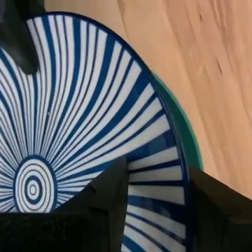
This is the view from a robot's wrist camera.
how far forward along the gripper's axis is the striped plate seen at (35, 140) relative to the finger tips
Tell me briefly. 3.4cm forward.
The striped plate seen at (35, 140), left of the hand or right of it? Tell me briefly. From what I can see, left.
